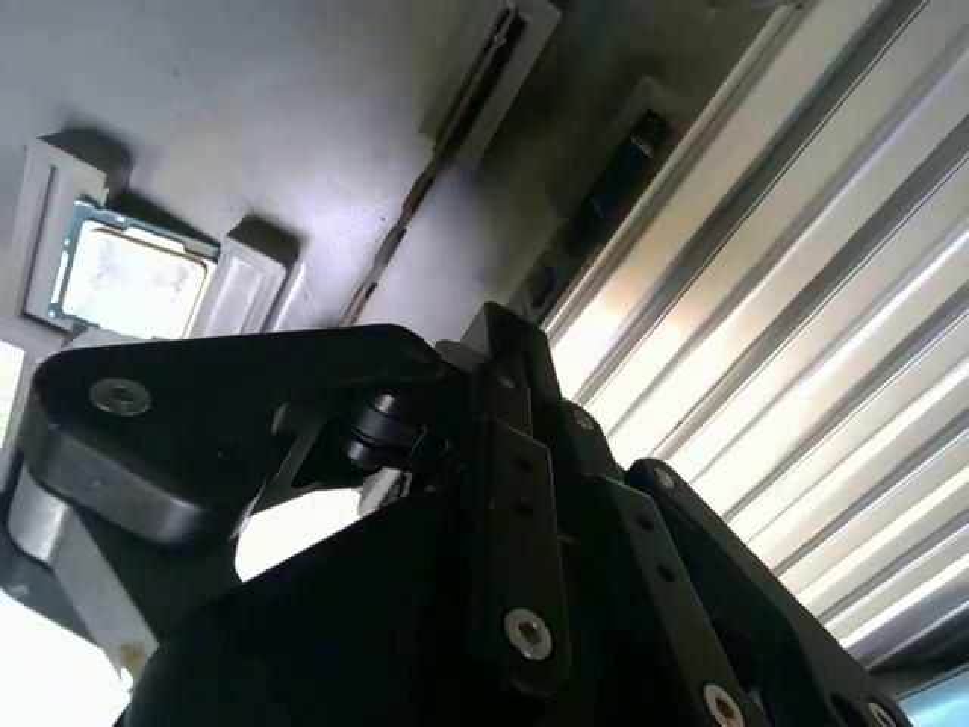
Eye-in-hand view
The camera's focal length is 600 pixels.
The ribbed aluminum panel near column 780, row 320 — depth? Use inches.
7.3
